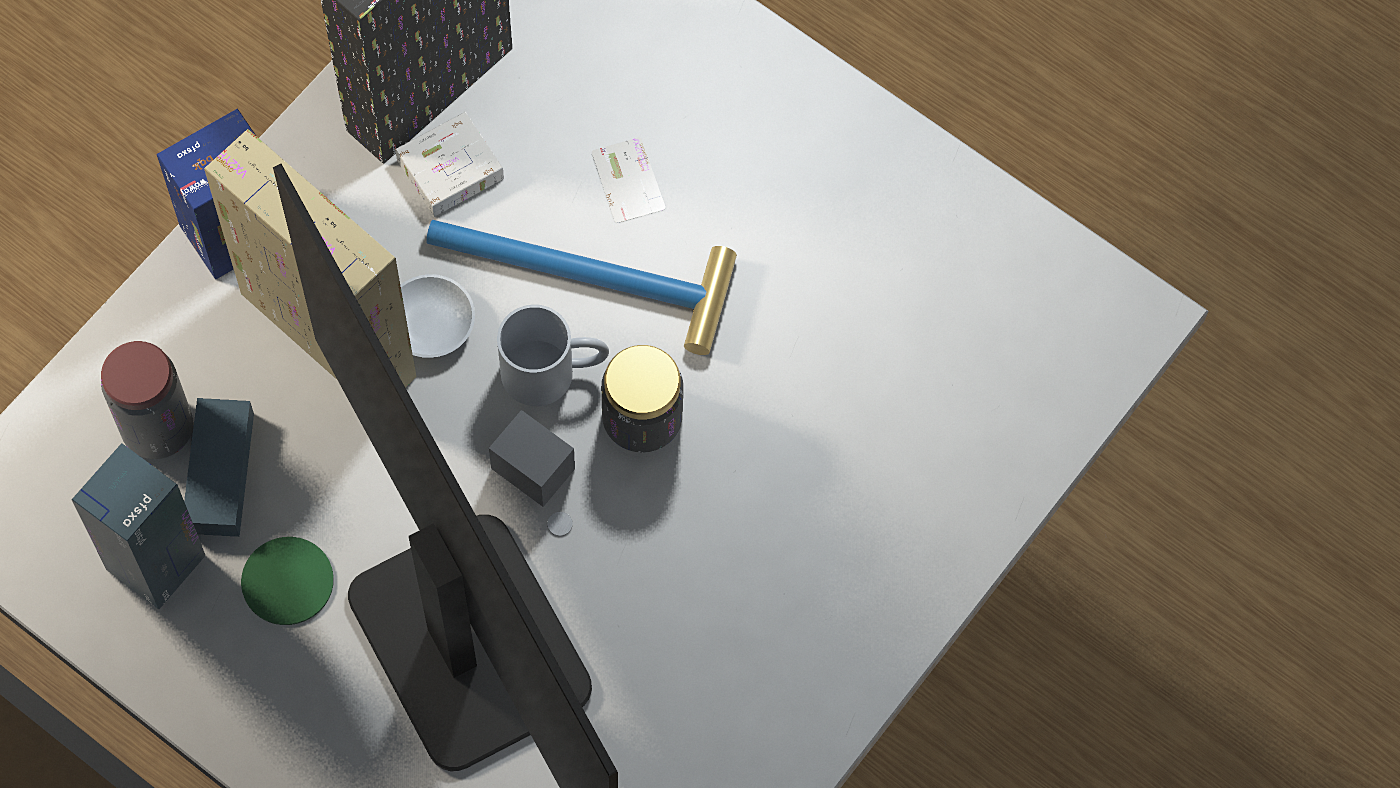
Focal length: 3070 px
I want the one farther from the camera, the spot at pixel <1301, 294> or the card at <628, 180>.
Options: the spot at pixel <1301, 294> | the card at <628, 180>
the spot at pixel <1301, 294>
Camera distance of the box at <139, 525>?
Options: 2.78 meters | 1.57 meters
2.78 meters
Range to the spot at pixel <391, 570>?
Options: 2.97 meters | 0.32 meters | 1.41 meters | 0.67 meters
2.97 meters
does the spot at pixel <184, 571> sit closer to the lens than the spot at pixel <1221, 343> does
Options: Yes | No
Yes
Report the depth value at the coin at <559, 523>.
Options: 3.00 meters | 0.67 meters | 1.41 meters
3.00 meters
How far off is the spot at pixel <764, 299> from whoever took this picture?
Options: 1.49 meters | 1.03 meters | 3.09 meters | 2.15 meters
3.09 meters
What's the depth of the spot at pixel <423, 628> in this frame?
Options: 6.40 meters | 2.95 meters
2.95 meters
